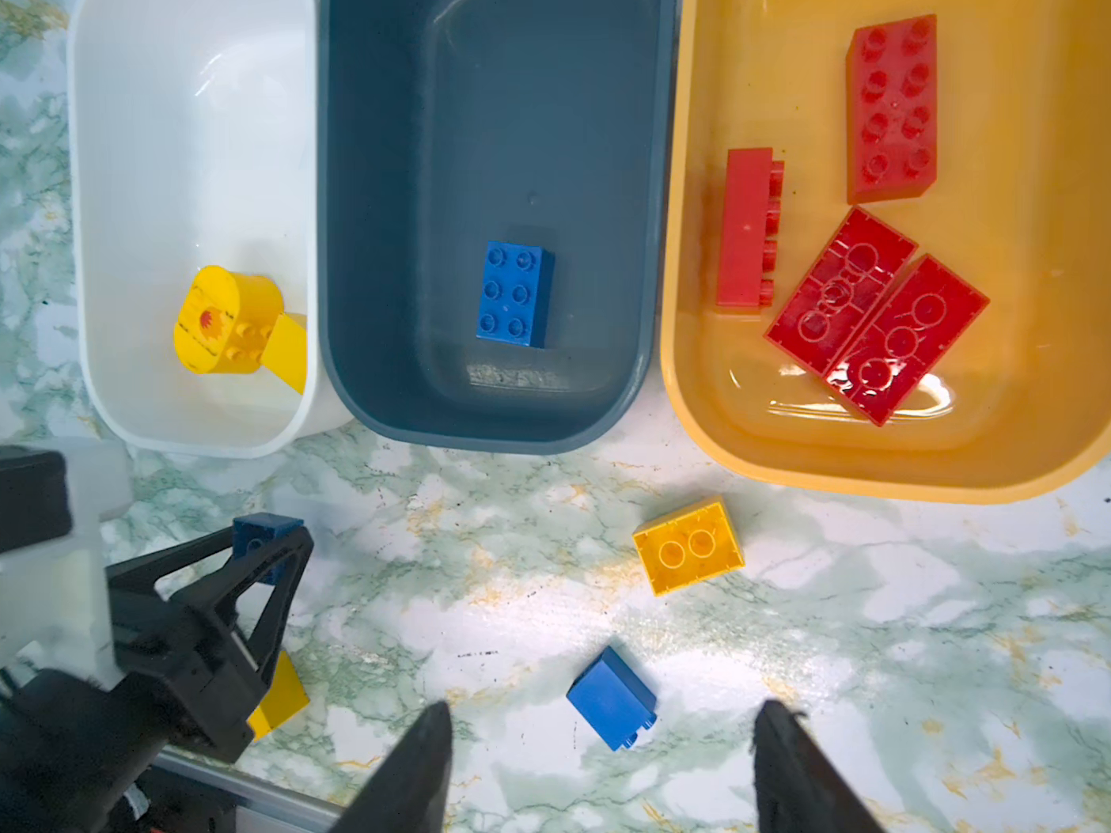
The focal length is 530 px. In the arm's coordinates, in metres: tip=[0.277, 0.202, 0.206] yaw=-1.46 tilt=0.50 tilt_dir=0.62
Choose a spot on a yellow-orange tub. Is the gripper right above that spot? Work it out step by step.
Yellow-orange tub: pixel (1081, 312)
Going straight down, the gripper lands at: (682, 524)
Error right in the picture ≈ 0.153 m
Error up in the picture ≈ 0.088 m
Picture right, in the arm's axes = (cos(yaw), sin(yaw)) = (cos(-1.46), sin(-1.46)) = (0.111, -0.994)
Picture up, in the arm's axes = (-sin(yaw), cos(yaw)) = (0.994, 0.111)
Move = error right × picture right + error up × picture up = 0.153 × (0.111, -0.994) + 0.088 × (0.994, 0.111) = (0.104, -0.142) m
Goal = tip + move = (0.277, 0.202) + (0.104, -0.142) = (0.381, 0.060) m
Distance to move = √(0.104² + (-0.142)²) = 0.176 m
Lined up (within 0.02 m)? 0.176 ≥ 0.02, so no
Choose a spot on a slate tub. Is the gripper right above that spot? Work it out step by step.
Slate tub: pixel (497, 91)
Going straight down, the gripper lands at: (682, 524)
Error right in the picture ≈ -0.102 m
Error up in the picture ≈ 0.219 m
Picture right, in the arm's axes = (cos(yaw), sin(yaw)) = (cos(-1.46), sin(-1.46)) = (0.111, -0.994)
Picture up, in the arm's axes = (-sin(yaw), cos(yaw)) = (0.994, 0.111)
Move = error right × picture right + error up × picture up = -0.102 × (0.111, -0.994) + 0.219 × (0.994, 0.111) = (0.206, 0.126) m
Goal = tip + move = (0.277, 0.202) + (0.206, 0.126) = (0.483, 0.328) m
Distance to move = √(0.206² + 0.126²) = 0.241 m
Lined up (within 0.02 m)? 0.241 ≥ 0.02, so no
